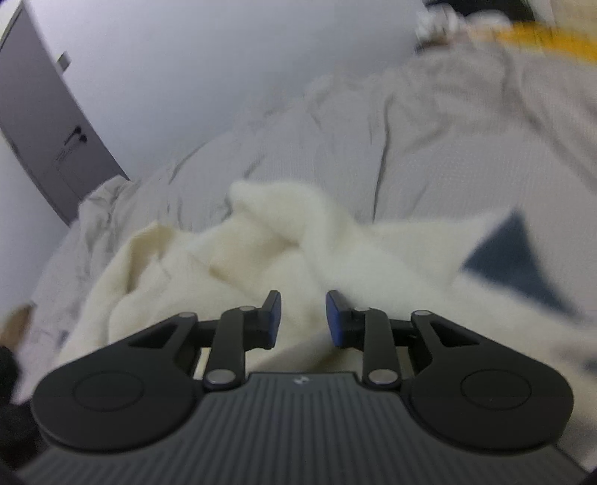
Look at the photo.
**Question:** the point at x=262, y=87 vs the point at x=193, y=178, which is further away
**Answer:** The point at x=262, y=87, by depth.

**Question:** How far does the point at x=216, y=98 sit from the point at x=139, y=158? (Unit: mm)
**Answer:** About 607 millimetres.

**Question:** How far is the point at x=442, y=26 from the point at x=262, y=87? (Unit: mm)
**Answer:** Approximately 751 millimetres.

